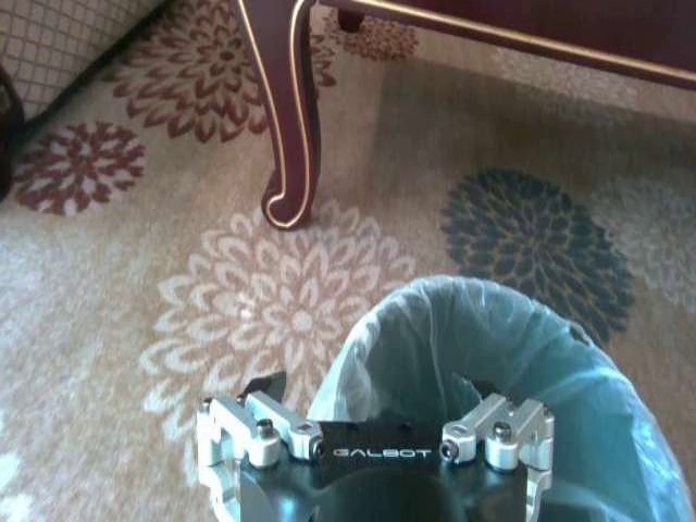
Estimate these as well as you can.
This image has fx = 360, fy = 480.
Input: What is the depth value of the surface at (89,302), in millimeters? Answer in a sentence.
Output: The range from the camera to the surface at (89,302) is 578 mm.
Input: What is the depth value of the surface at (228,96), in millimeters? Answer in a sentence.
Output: The range from the camera to the surface at (228,96) is 918 mm.
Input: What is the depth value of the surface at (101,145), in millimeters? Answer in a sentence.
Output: The range from the camera to the surface at (101,145) is 772 mm.
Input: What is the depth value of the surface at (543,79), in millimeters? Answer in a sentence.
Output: The range from the camera to the surface at (543,79) is 1169 mm.
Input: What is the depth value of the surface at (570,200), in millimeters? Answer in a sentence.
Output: The range from the camera to the surface at (570,200) is 830 mm.
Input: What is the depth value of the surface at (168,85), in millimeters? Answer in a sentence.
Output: The range from the camera to the surface at (168,85) is 913 mm.
